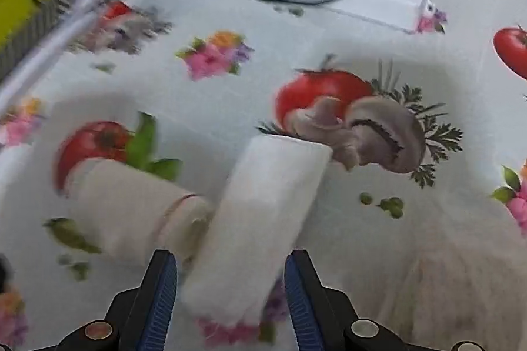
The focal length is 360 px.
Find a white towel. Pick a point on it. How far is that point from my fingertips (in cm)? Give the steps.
Where the fingertips would meet: pixel (230, 270), depth ≈ 12.9 cm
White towel: pixel (273, 185), depth ≈ 18.0 cm
Forward = object depth − fingertip depth = 18.0 − 12.9 = 5.1 cm
Right of the fingertips ≈ 2.2 cm
Down from the fingertips ≈ -2.9 cm
Total distance = √(forward² + right² + down²) = √(5.1² + 2.2² + (-2.9)²) = 6.3 cm
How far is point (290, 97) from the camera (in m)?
0.232
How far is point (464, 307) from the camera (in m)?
0.144
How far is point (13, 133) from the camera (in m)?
0.288
